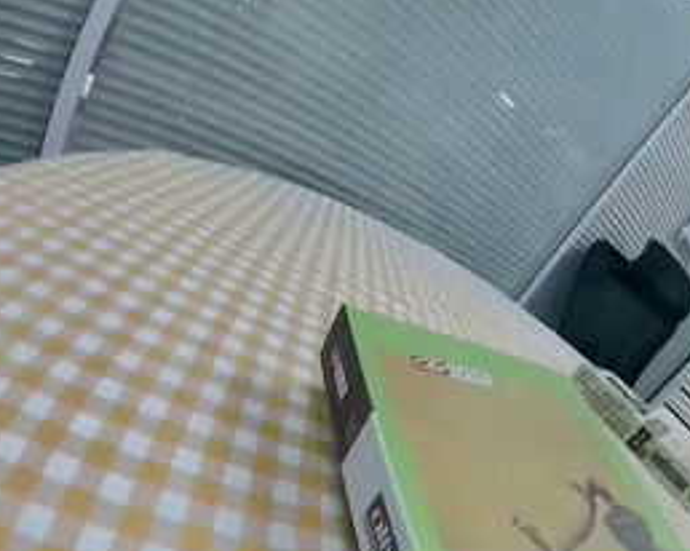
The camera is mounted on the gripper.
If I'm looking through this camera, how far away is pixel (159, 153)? 0.464 meters
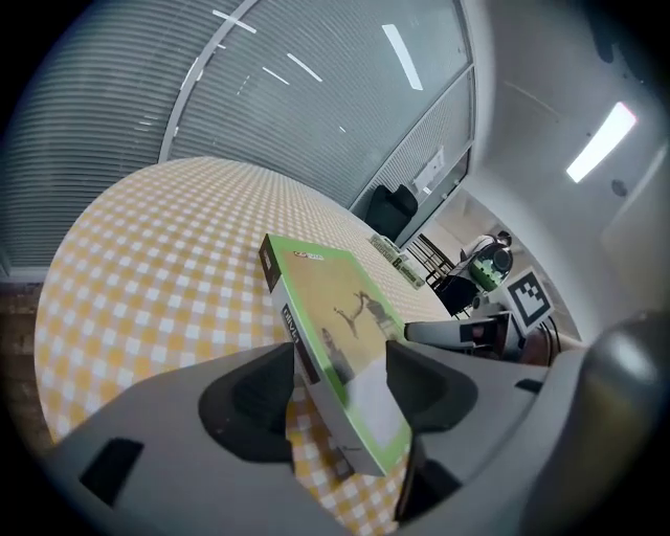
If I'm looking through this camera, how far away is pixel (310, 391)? 0.104 meters
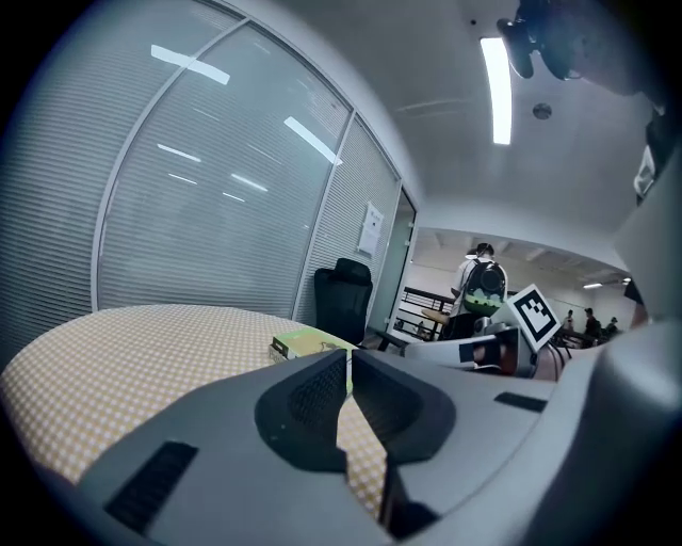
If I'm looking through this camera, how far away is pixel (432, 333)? 2.362 meters
